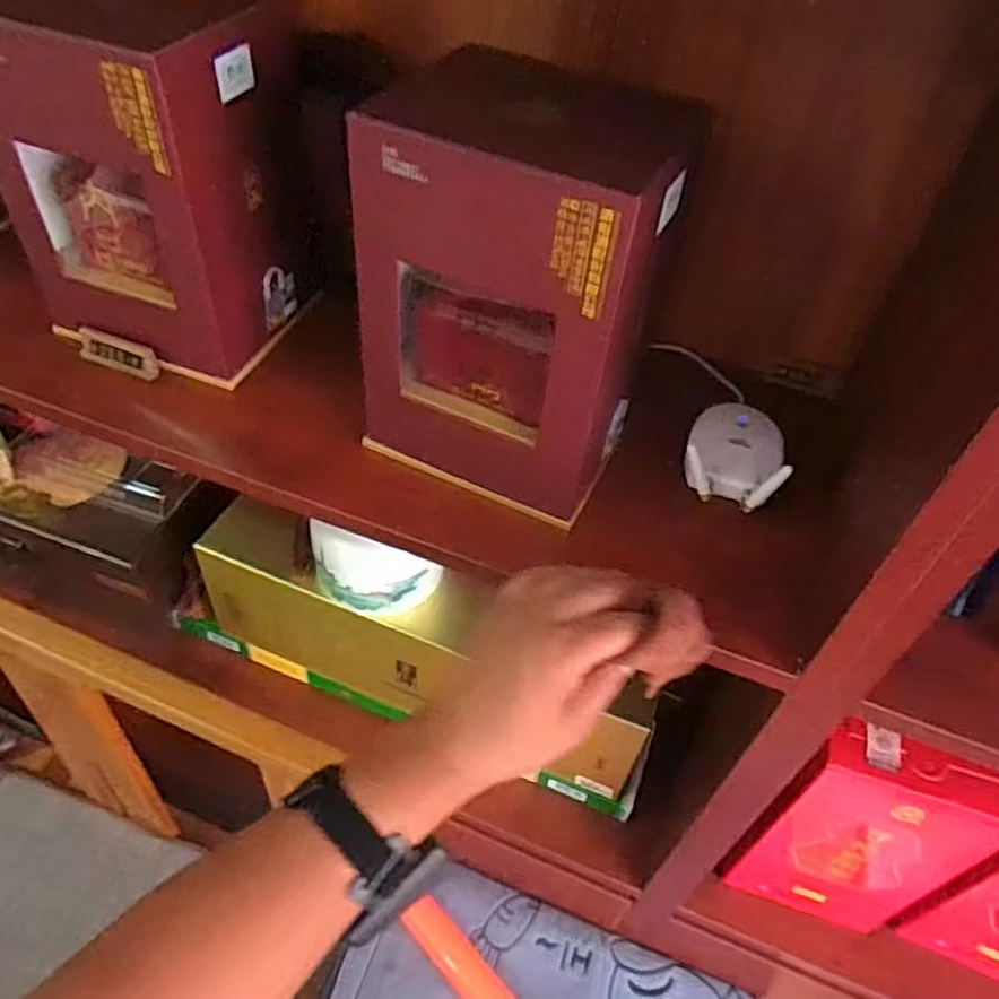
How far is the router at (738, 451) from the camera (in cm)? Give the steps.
Edge pixels: (743, 404), (743, 512)
True size ≈ 7.8 cm
Size in the image = 512 − 404 = 108 px
Focal length ≈ 770 px
Depth = focal length × true size ÷ size in the image = 770 × 7.8 ÷ 108 = 55.6 cm
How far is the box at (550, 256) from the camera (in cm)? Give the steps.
Edge pixels: (544, 62), (430, 474)
True size ≈ 27.0 cm
Size in the image = √((544 − 430)² + (474 − 62)²) = 427 px
Depth = focal length × true size ÷ size in the image = 770 × 27.0 ÷ 427 = 48.7 cm
